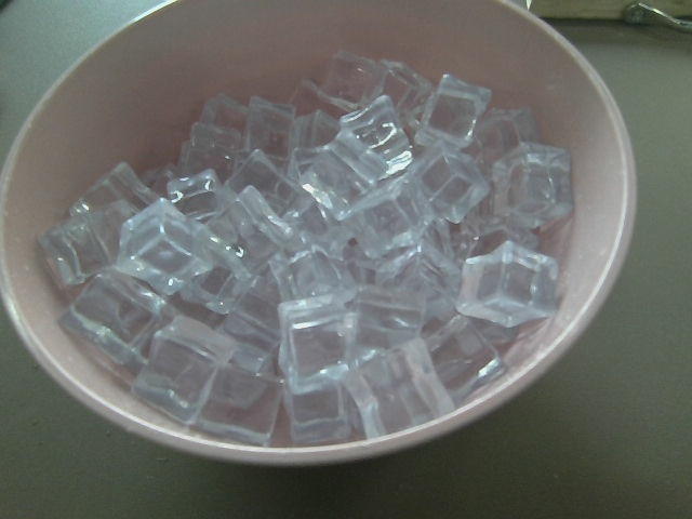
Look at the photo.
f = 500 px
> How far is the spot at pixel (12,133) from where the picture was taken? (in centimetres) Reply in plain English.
I'd estimate 31.5 cm.
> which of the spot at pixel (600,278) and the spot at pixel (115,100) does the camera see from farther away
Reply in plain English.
The spot at pixel (115,100).
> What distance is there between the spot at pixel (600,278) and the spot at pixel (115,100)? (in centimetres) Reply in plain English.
roughly 18.8 cm
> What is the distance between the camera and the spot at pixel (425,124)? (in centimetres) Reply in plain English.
It's 21.7 cm away.
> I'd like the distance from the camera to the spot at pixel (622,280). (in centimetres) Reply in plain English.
The camera is 24.0 cm from the spot at pixel (622,280).
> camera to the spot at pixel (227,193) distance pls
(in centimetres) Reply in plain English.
About 20.3 cm from the camera.
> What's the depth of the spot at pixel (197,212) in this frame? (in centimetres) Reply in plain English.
Estimated at 19.9 cm.
